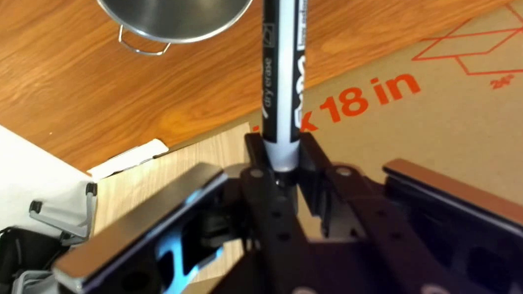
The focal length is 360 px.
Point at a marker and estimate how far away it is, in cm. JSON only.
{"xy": [283, 57], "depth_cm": 13.9}
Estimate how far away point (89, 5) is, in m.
0.290
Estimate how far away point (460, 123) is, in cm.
28.1
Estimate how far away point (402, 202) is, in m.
0.122
